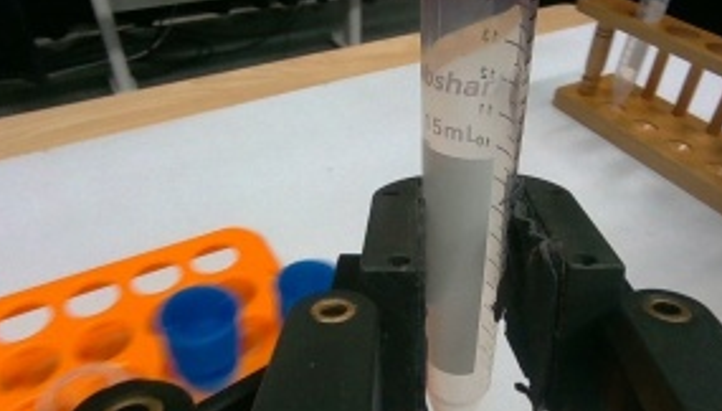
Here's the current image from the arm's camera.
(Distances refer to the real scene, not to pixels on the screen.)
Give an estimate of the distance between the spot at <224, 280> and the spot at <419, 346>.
About 15.3 centimetres apart.
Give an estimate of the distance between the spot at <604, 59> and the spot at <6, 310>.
About 38.5 centimetres apart.
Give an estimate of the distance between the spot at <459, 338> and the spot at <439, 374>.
About 1.1 centimetres apart.
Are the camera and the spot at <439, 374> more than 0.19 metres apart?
No
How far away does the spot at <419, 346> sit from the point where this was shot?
I'd say 7.9 centimetres.
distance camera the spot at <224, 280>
I'd say 21.9 centimetres.
